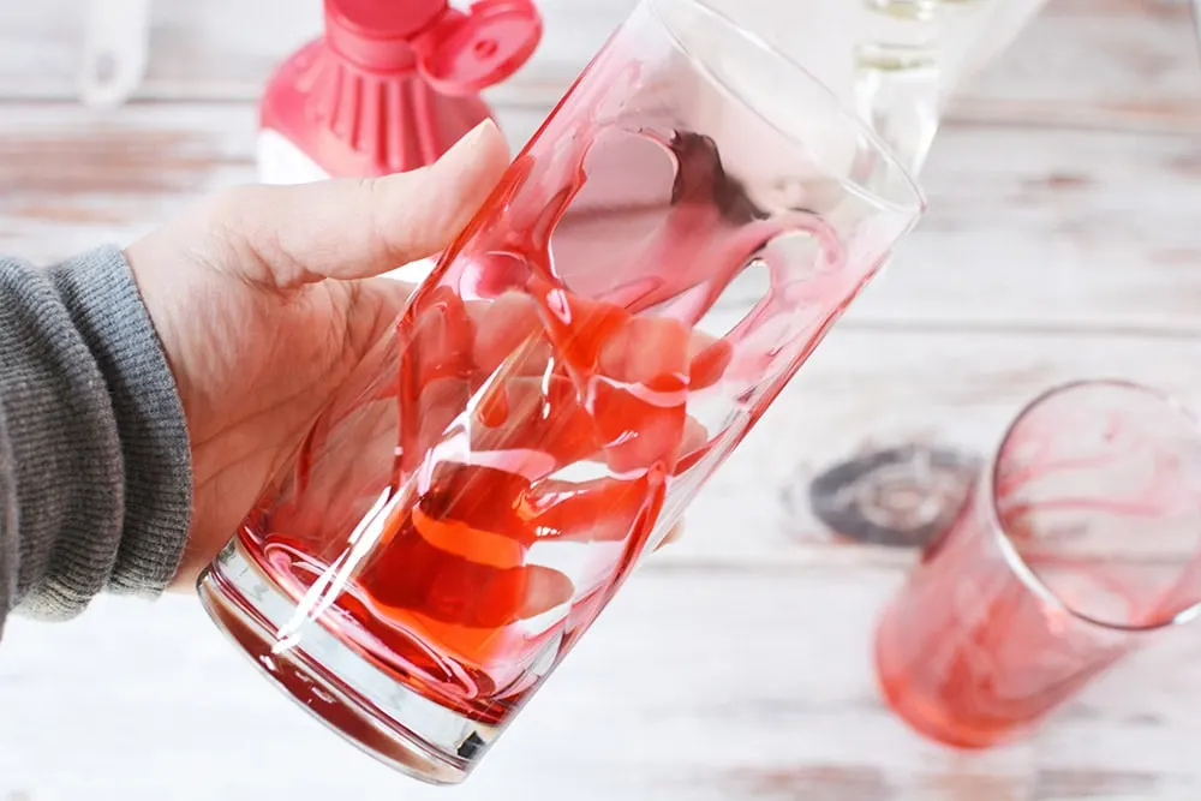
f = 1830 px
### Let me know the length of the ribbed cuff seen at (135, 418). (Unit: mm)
Roughly 80 millimeters.

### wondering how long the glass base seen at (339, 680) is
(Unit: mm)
Roughly 67 millimeters at its longest.

